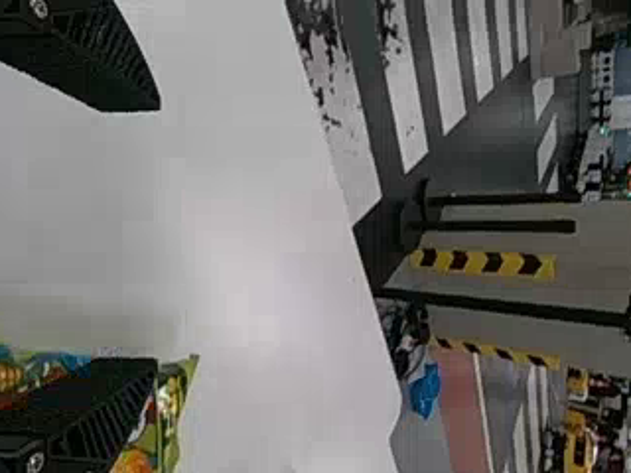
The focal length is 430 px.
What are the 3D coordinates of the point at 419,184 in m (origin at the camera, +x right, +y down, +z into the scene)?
(0.664, -0.336, 2.736)

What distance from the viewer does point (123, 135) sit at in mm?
361

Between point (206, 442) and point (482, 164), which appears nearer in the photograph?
point (206, 442)

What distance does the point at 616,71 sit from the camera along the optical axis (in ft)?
36.204

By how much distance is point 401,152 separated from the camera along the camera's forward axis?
250.5 centimetres

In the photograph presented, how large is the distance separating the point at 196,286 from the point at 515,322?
7.859 feet

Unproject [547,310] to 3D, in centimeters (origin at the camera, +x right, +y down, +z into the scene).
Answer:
(80.7, 25.8, 147.4)

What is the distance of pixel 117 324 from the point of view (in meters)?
0.361

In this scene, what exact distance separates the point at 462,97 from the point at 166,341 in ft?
11.335

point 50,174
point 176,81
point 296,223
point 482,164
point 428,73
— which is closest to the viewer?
point 50,174

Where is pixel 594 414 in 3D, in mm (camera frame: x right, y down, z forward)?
(5990, 3839, 9051)

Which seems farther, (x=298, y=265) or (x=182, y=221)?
(x=298, y=265)

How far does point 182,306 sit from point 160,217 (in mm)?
89

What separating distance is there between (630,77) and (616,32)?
1.242 m

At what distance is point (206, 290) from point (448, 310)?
242.6cm

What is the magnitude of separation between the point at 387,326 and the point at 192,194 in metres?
2.125

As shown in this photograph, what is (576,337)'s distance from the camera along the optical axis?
2263 mm

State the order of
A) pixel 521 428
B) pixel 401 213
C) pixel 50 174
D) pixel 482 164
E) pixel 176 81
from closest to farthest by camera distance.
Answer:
pixel 50 174, pixel 176 81, pixel 401 213, pixel 482 164, pixel 521 428

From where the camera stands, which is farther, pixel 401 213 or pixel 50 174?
pixel 401 213

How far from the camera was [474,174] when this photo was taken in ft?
12.122

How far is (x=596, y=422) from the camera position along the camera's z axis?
8.873 meters

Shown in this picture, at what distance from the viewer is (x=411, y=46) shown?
2.569 metres

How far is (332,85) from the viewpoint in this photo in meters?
1.908
